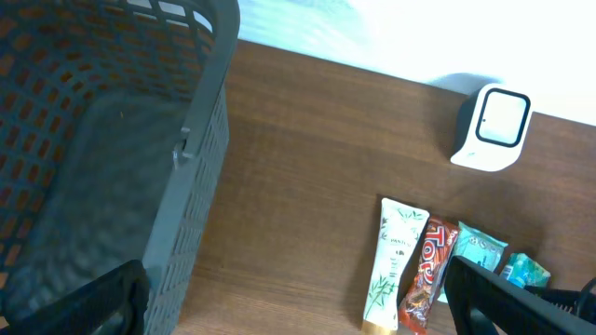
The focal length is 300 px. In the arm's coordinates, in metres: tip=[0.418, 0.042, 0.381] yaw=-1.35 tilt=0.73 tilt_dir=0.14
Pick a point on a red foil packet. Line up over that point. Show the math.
Red foil packet: pixel (441, 234)
Going straight down, the gripper lands at: (280, 257)
Offset right in the picture ≈ 0.252 m
Offset up in the picture ≈ 0.038 m
Picture right, in the arm's axes = (cos(yaw), sin(yaw)) = (cos(-1.35), sin(-1.35)) = (0.219, -0.976)
Picture up, in the arm's axes = (-sin(yaw), cos(yaw)) = (0.976, 0.219)
Move = offset right * picture right + offset up * picture up = 0.252 * (0.219, -0.976) + 0.038 * (0.976, 0.219) = (0.092, -0.238) m
Target = tip + move = (0.418, 0.042) + (0.092, -0.238) = (0.510, -0.196) m
Length of the move = sqrt(0.092^2 + (-0.238)^2) = 0.255 m
Lined up to begin with (within 0.02 m)? 0.255 >= 0.02, so no
